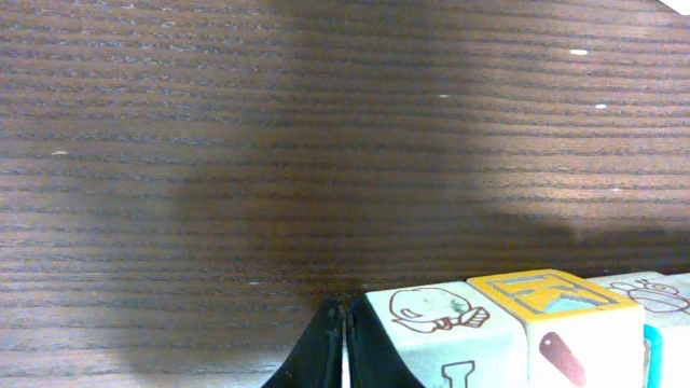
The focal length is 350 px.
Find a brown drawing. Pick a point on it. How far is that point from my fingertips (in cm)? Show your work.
Where the fingertips would meet: at (342, 319), depth: about 9.5 cm
Brown drawing: at (429, 310), depth: about 9.1 cm
Ahead = object depth - fingertip depth = 9.1 - 9.5 = -0.4 cm
Right of the fingertips: about 2.3 cm
Down from the fingertips: about -0.4 cm
Distance = sqrt(ahead^2 + right^2 + down^2) = sqrt((-0.4)^2 + 2.3^2 + (-0.4)^2) = 2.4 cm
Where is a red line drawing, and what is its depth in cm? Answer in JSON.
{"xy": [458, 371], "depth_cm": 8.1}
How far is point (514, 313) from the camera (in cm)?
8.7
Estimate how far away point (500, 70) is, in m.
0.101
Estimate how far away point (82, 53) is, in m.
0.085
